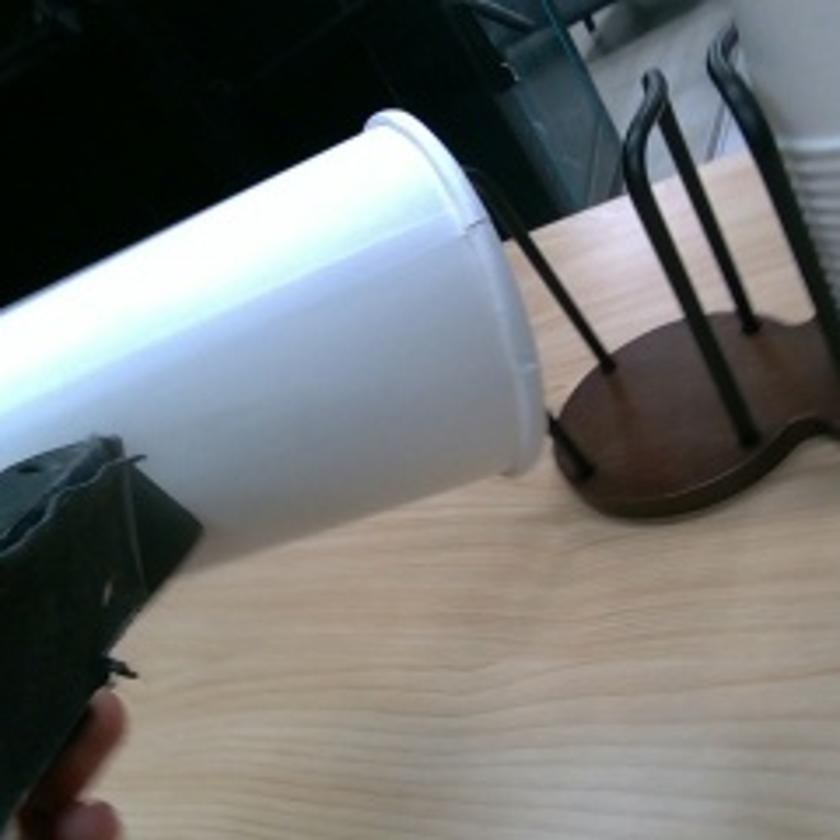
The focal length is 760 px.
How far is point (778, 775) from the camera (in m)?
0.196
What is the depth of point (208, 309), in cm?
12.4
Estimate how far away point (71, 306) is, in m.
0.127
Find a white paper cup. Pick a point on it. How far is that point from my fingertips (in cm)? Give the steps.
Where the fingertips would meet: pixel (502, 463), depth ≈ 11.2 cm
White paper cup: pixel (292, 344), depth ≈ 12.3 cm
Ahead = object depth − fingertip depth = 12.3 − 11.2 = 1.1 cm
Right of the fingertips ≈ -3.3 cm
Down from the fingertips ≈ -1.9 cm
Straight-line distance = √(ahead² + right² + down²) = √(1.1² + (-3.3)² + (-1.9)²) = 4.0 cm
